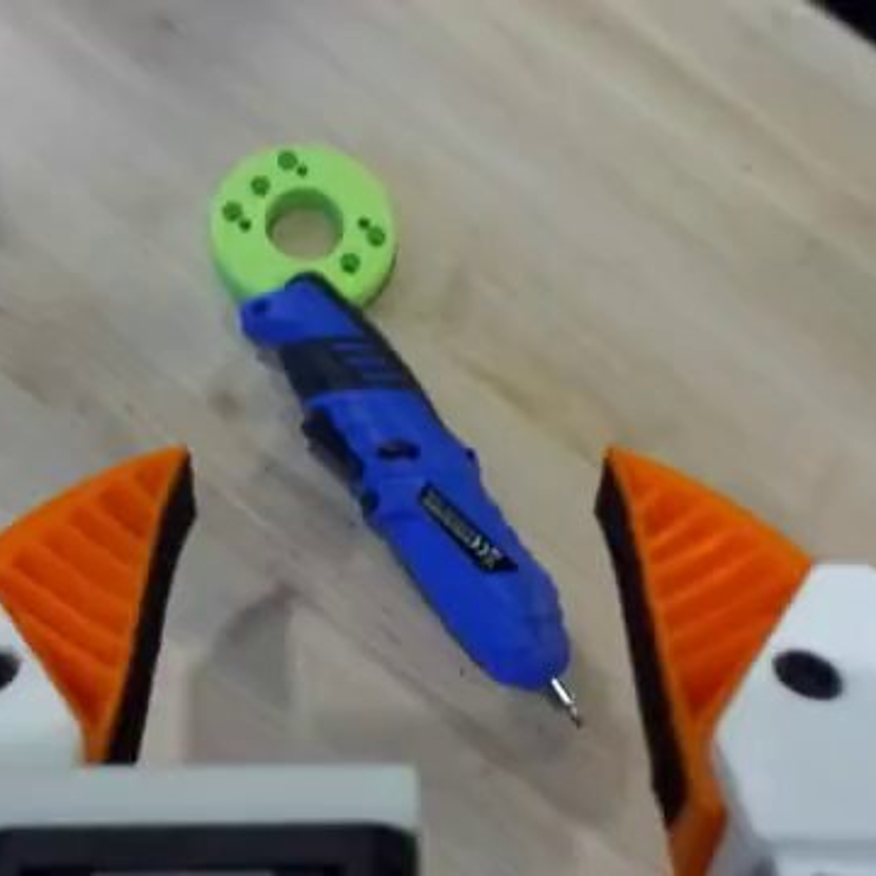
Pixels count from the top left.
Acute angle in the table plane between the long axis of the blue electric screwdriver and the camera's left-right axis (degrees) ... 52 degrees
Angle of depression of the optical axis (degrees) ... 73 degrees
